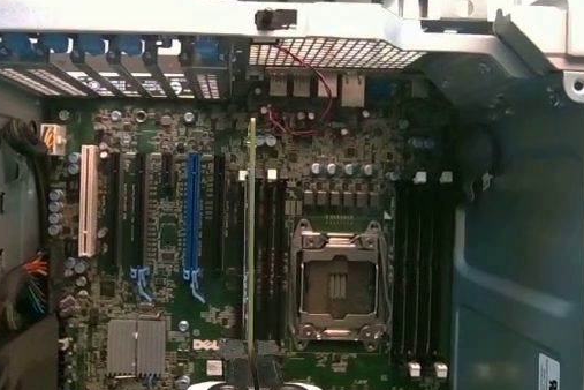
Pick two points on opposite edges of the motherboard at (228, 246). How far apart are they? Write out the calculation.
True size: about 30.5 cm
Edge pixels: (64, 248), (450, 245)
Size in pixels = sqrt((450 - 64)^2 + (248 - 245)^2) = 386 px
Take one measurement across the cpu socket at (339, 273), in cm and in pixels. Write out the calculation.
True size: about 8.4 cm
Edge pixels: (337, 341), (341, 233)
Size in pixels = sqrt((341 - 337)^2 + (341 - 233)^2) = 108 px
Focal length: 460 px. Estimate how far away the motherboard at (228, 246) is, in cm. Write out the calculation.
Depth = focal length * true size / size in pixels = 460 * 30.5 / 386 = 36.3 cm
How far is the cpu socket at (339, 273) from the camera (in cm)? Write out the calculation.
Depth = focal length * true size / size in pixels = 460 * 8.4 / 108 = 35.8 cm
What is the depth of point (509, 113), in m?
0.288
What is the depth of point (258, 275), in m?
0.357
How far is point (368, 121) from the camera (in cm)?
35.9
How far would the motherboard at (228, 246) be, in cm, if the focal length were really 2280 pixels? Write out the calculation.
Depth = focal length * true size / size in pixels = 2280 * 30.5 / 386 = 180.2 cm
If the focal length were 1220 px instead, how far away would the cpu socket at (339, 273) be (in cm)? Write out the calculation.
Depth = focal length * true size / size in pixels = 1220 * 8.4 / 108 = 94.9 cm
